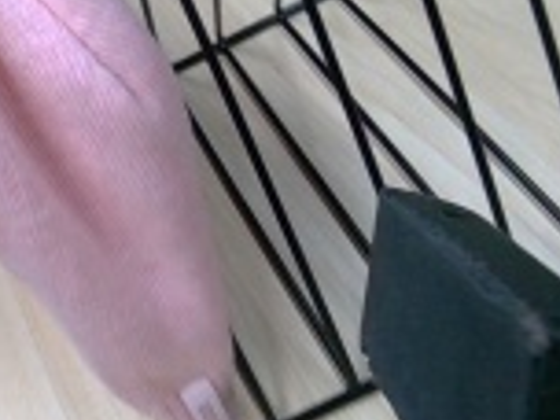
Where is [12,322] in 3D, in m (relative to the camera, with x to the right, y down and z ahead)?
(-0.112, 0.048, 0.324)

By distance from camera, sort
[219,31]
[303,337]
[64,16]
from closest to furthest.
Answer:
[64,16], [303,337], [219,31]

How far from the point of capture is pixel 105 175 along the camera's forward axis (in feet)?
0.631

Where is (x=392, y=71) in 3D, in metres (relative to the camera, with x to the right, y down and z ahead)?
(0.047, -0.061, 0.372)

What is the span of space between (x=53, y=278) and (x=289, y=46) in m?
0.229

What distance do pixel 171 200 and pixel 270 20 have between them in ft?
0.716

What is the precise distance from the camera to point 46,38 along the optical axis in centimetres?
17.7

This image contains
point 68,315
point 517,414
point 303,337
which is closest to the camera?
point 517,414

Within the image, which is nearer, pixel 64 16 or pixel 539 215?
pixel 64 16

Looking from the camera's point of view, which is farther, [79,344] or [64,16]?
[79,344]

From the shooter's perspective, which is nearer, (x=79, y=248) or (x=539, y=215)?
(x=79, y=248)

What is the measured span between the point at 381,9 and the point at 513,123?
9.0cm

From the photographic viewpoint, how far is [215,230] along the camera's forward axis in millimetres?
338

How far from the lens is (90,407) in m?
0.298

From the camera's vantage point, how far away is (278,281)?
320 mm

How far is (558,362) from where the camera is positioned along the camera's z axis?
2.98 inches

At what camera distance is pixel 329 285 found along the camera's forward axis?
1.034 feet

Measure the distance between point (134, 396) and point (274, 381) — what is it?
7.4cm

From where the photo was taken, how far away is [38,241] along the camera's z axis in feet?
0.616

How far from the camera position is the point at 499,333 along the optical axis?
8.1cm

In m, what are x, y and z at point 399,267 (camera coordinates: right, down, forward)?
(0.013, 0.007, 0.100)

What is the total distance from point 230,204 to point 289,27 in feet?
0.337

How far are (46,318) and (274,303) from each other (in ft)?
0.308
